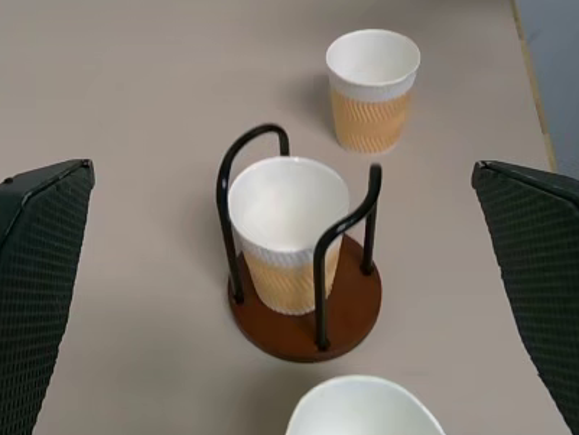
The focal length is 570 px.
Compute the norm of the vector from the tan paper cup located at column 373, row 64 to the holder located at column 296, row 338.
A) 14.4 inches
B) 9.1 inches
B)

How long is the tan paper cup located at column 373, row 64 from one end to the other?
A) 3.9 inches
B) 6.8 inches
A)

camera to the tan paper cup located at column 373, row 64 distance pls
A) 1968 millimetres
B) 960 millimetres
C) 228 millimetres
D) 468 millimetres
D)

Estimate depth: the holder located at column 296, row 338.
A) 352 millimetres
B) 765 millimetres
A)

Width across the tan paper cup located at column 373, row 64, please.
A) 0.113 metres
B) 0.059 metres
B)

